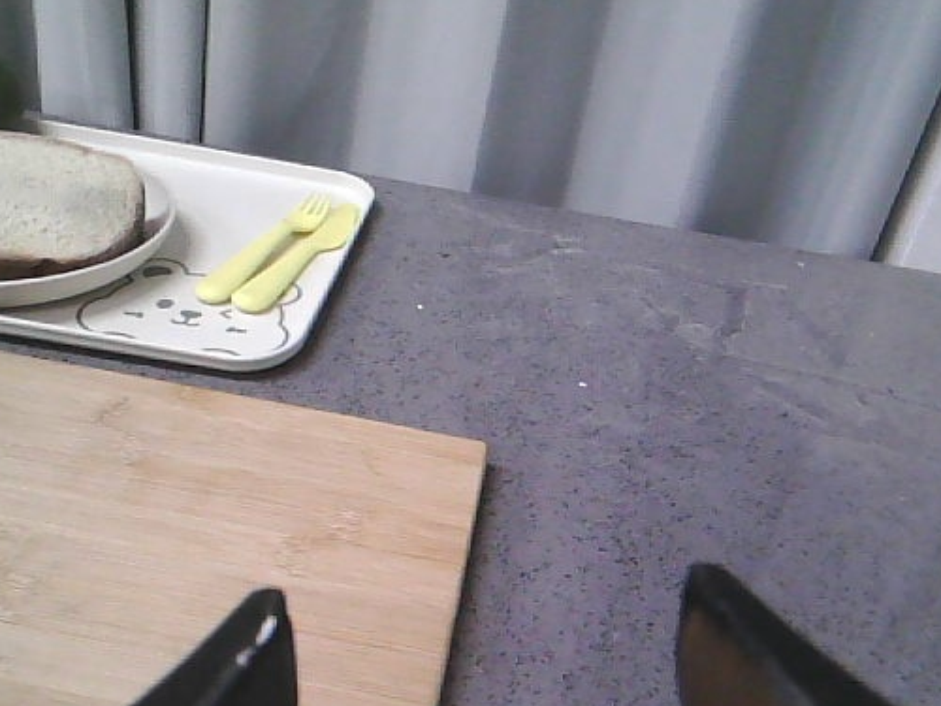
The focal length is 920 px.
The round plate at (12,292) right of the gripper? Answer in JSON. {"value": false}
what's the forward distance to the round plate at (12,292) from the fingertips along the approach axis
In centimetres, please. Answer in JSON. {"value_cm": 37.0}
